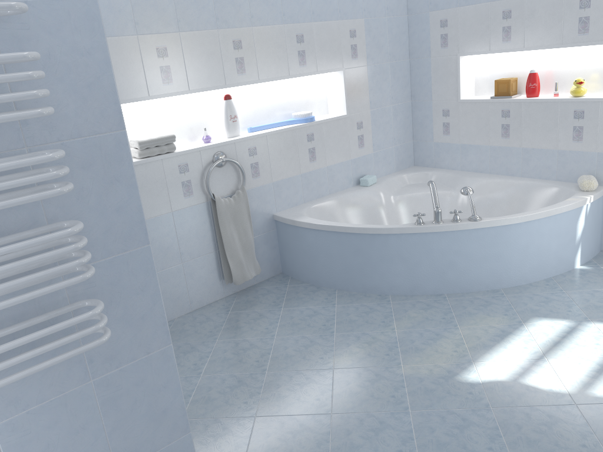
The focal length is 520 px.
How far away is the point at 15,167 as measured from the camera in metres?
1.14

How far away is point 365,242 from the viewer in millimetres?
3177

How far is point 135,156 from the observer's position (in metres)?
3.00

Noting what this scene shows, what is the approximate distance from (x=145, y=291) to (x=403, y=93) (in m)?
3.29

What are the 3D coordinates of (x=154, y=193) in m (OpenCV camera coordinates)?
(-0.85, -0.19, 3.03)

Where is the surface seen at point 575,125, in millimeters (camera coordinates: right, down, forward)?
(1786, -660, 3410)

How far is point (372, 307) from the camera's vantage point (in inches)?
122

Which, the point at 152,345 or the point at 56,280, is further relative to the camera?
the point at 152,345

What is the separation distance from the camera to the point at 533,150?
367 centimetres

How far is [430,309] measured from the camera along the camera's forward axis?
3014 mm

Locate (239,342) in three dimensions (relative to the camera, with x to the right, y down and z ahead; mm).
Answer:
(-341, 648, 2893)

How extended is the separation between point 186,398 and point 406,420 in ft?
3.35

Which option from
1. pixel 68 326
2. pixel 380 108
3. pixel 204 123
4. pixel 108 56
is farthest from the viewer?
pixel 380 108

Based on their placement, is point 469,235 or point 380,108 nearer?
point 469,235

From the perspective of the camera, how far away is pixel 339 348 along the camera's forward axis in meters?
2.73

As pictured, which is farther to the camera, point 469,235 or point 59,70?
point 469,235

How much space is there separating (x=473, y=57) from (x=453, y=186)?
999mm

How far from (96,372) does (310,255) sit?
6.81 feet

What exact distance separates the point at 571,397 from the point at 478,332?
60 centimetres

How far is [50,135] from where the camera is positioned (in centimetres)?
130

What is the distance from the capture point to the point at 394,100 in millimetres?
4218

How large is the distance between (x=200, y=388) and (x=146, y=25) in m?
1.93

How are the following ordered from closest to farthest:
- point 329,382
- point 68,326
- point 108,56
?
point 68,326 → point 108,56 → point 329,382
